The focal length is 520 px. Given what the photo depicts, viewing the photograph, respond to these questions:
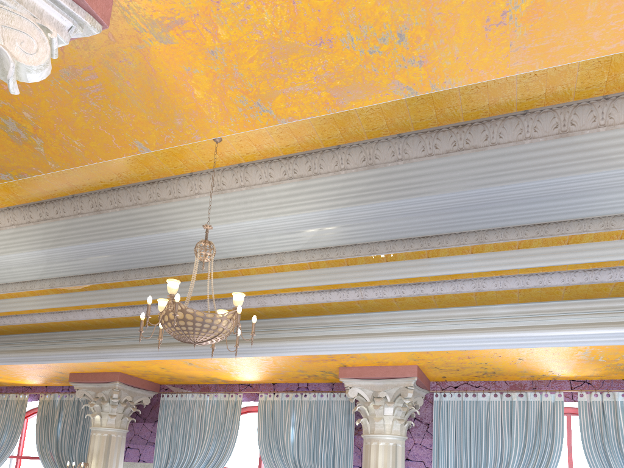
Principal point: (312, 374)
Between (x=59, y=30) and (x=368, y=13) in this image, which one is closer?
(x=59, y=30)

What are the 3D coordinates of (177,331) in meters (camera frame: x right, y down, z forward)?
(-1.17, -0.37, 4.53)

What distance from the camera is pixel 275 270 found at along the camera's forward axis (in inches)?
239

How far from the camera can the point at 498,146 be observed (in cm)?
462

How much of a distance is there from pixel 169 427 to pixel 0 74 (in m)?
7.80

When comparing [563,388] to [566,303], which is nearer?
[566,303]

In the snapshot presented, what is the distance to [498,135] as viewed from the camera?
181 inches

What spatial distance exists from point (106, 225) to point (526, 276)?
484cm

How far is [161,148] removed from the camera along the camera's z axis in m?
2.49

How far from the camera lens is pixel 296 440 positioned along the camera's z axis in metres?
8.05

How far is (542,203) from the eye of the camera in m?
4.88

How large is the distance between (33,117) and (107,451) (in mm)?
6994

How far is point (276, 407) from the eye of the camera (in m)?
8.32

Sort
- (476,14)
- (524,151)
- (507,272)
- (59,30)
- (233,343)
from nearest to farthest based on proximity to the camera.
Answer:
(59,30), (476,14), (524,151), (507,272), (233,343)

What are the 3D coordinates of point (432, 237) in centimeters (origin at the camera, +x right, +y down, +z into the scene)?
(123, -140, 534)

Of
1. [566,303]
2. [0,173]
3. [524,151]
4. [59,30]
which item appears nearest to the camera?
[59,30]

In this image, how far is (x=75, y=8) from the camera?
1.55 metres

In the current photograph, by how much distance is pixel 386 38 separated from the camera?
179 cm

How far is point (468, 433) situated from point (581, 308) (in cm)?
229

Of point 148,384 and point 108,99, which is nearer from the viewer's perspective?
point 108,99

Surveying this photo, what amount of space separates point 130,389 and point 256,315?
319 cm

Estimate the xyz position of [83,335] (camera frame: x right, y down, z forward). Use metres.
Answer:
(-3.56, -0.61, 8.15)

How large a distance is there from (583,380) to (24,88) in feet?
22.4
